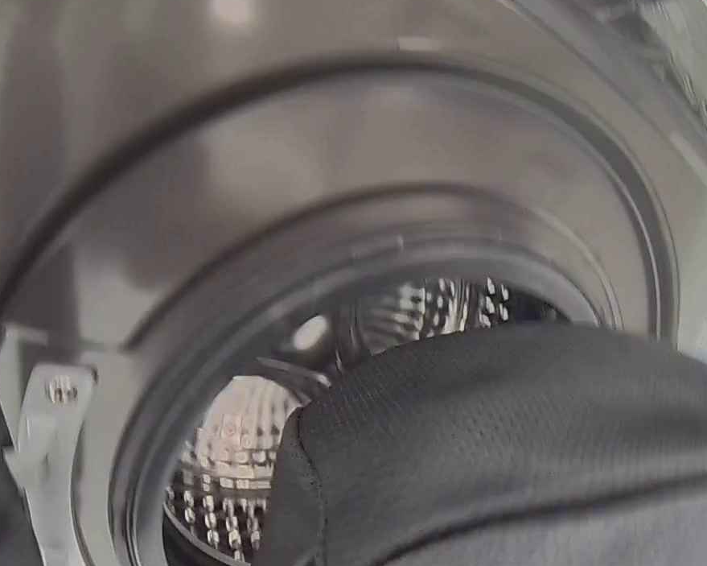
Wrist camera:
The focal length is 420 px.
Q1. So how much further back is the point at (x=335, y=212) than the point at (x=161, y=43), then? Reply in plain English.
A1. The gap is 43mm.

Q2. Which one is less deep in the scene, the point at (x=113, y=105) or the point at (x=466, y=200)? Reply in plain English.
A2. The point at (x=113, y=105) is closer to the camera.

Q3. which is deeper the point at (x=233, y=178) or the point at (x=641, y=46)
Reply in plain English.
A3. Farther: the point at (x=641, y=46)

Q4. What is the distance between the camera and the point at (x=97, y=320)? Reply in plain English.
A4. The point at (x=97, y=320) sits about 132mm away.

